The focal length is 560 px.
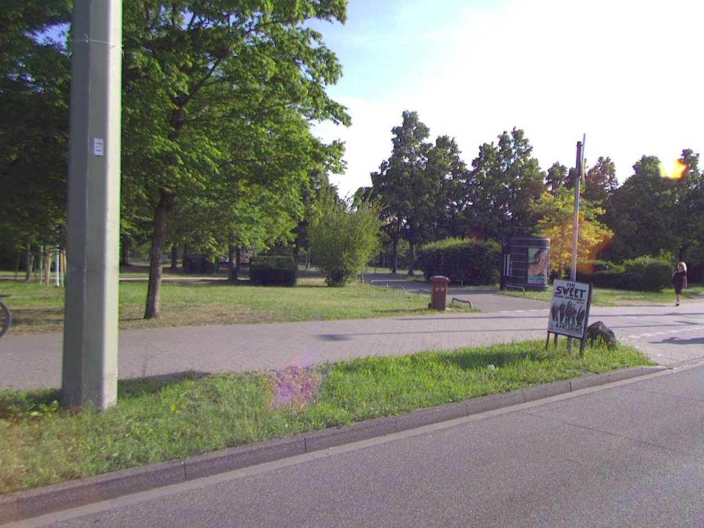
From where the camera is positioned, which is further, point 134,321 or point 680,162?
point 680,162

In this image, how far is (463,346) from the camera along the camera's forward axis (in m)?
8.53

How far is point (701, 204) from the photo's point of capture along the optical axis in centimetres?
5443

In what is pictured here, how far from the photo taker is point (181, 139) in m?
10.1

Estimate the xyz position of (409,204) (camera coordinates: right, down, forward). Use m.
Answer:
(4.69, -4.56, 44.31)

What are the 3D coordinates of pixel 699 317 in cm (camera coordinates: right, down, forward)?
(1035, 153, 1583)

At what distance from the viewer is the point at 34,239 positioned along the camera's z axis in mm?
34690

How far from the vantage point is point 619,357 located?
8596 millimetres

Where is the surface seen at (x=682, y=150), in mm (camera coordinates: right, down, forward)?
(33368, -11016, 54089)

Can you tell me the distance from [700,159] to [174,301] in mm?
54742

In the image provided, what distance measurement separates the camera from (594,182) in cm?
5211

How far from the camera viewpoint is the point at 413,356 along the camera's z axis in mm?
7725

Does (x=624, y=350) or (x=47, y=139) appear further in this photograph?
(x=47, y=139)

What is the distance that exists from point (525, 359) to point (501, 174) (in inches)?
1719

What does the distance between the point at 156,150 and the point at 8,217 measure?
102 inches

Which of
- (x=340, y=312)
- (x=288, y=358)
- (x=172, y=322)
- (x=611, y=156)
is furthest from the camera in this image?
(x=611, y=156)

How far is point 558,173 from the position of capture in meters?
49.5

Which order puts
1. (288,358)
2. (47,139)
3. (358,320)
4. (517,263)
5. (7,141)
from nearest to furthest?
(288,358)
(7,141)
(358,320)
(47,139)
(517,263)

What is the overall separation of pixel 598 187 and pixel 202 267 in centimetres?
3678

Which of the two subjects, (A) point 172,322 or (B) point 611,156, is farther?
(B) point 611,156

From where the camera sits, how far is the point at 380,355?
786 centimetres

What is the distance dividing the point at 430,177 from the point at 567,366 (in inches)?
1522

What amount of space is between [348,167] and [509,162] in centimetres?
3981
